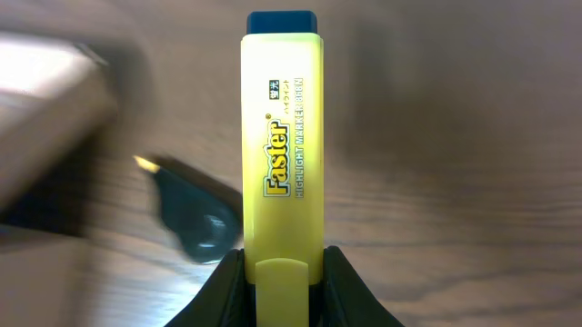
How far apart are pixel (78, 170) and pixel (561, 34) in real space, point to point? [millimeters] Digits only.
406
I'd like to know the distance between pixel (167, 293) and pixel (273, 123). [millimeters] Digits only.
204
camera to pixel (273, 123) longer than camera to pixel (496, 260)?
No
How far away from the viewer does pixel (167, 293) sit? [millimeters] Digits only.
223
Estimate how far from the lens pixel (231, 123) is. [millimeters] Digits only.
239
